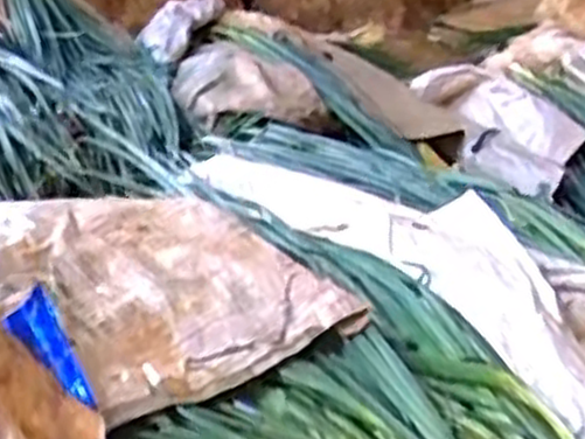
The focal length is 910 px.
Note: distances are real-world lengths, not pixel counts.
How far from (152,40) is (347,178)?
0.77m

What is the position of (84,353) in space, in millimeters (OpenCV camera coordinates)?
(-158, 101, 700)

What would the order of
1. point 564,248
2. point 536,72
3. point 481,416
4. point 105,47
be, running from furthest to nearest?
point 536,72, point 105,47, point 564,248, point 481,416

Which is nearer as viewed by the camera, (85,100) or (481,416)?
(481,416)

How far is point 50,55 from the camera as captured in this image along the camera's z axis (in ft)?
5.45

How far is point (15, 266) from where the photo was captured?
799 millimetres

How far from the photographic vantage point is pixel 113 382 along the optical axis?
2.118ft

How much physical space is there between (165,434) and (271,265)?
235 mm

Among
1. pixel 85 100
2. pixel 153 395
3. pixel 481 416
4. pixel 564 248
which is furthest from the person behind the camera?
pixel 85 100

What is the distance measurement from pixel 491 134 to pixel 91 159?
45.35 inches

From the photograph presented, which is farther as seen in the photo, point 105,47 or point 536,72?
point 536,72

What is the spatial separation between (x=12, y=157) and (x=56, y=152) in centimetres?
6.9

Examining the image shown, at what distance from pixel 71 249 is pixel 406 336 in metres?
0.31

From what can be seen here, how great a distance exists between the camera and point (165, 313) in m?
0.75

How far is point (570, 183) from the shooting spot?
207.9 centimetres

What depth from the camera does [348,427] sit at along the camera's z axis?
2.241 feet

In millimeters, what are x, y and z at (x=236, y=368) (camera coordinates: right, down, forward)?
(-42, 111, 693)

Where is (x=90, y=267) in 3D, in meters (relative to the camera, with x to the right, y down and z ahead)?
(-0.178, 0.042, 0.802)

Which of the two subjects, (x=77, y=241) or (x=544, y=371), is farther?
(x=77, y=241)

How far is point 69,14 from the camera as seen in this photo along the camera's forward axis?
5.741ft

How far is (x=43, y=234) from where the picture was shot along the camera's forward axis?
2.824 ft

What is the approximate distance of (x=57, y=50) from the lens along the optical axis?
1667mm

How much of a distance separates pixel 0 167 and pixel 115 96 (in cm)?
26.0
